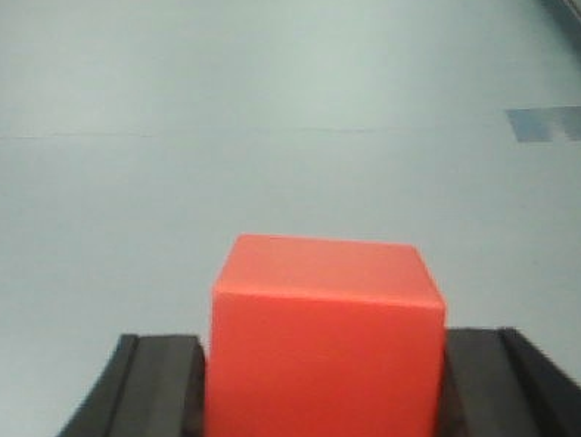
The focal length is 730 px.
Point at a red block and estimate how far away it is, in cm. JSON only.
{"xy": [328, 352], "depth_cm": 11.4}
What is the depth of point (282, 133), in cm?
180.1
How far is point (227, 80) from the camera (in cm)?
195.2
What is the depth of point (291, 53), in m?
2.114
